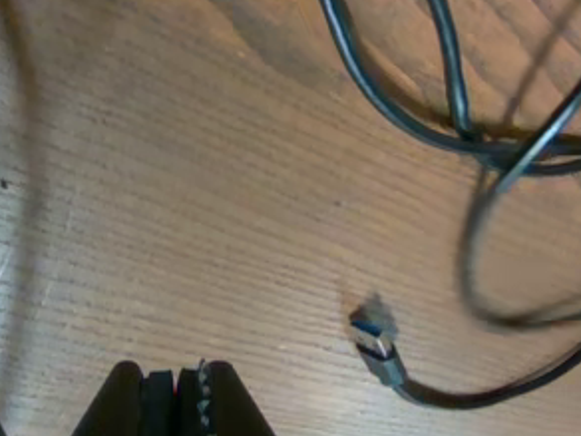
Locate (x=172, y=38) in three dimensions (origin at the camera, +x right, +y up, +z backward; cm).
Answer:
(-2.8, 4.2, -14.6)

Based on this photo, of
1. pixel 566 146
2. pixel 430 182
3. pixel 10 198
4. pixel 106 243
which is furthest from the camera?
pixel 566 146

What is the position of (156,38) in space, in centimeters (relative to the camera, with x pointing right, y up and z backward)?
(-3.1, 4.1, -14.4)

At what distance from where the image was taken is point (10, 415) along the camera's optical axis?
186 millimetres

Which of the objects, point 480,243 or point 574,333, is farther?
point 574,333

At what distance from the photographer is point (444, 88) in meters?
0.20

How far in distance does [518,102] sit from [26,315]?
0.533 feet

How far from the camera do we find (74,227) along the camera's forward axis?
0.16 metres

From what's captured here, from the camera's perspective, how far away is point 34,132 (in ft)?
0.46

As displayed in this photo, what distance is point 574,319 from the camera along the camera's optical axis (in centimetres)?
31.5

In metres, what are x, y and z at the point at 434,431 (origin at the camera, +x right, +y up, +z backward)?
(0.062, -0.095, -0.314)

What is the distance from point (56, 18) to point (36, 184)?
1.62 inches

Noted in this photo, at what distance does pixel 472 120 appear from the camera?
210mm

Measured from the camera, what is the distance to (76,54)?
0.14 metres

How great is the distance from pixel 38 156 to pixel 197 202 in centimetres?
4.7

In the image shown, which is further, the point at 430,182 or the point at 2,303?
the point at 430,182

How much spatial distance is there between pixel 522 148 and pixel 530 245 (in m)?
0.05

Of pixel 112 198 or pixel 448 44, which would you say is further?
pixel 448 44

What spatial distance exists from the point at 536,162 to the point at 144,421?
19.3cm

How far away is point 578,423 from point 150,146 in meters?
0.32

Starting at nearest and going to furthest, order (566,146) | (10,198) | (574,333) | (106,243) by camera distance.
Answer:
(10,198)
(106,243)
(566,146)
(574,333)

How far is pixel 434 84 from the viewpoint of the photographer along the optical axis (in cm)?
19.4

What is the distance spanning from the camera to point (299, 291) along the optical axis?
0.711 feet
